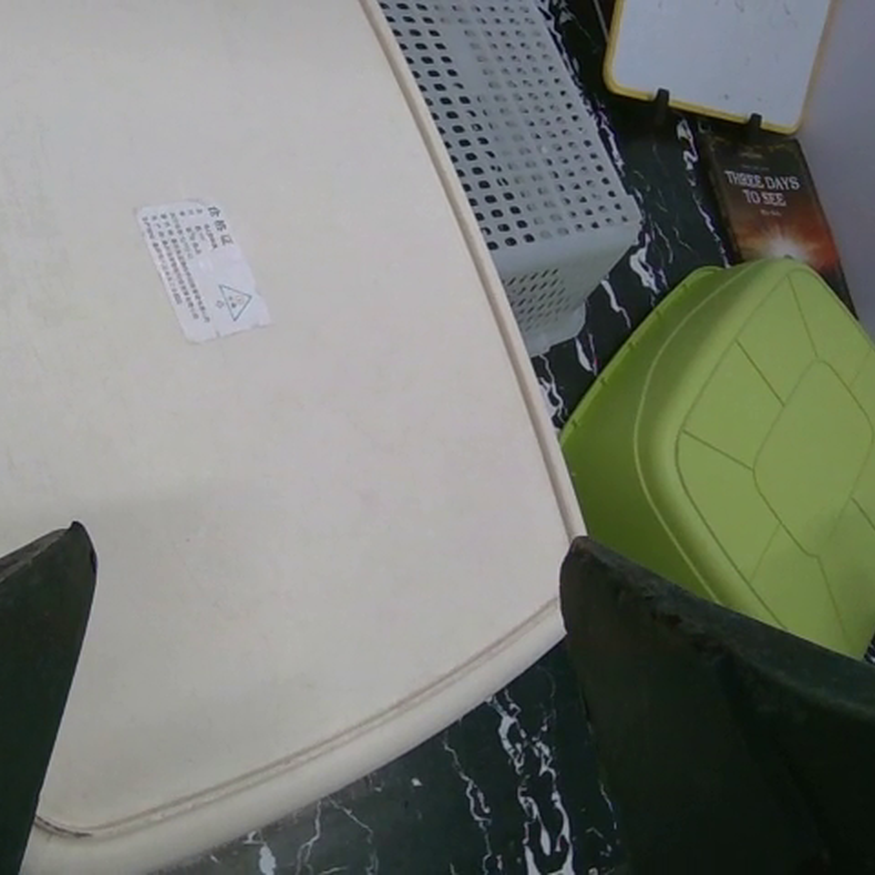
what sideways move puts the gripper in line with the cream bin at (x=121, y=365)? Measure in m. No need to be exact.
Maybe 0.06 meters left.

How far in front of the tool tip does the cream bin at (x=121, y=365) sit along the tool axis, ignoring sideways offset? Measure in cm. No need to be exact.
8 centimeters more.

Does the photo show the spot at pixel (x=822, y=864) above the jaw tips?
No.

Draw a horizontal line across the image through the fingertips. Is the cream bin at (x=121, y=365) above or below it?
In the image, the cream bin at (x=121, y=365) is above the fingertips.

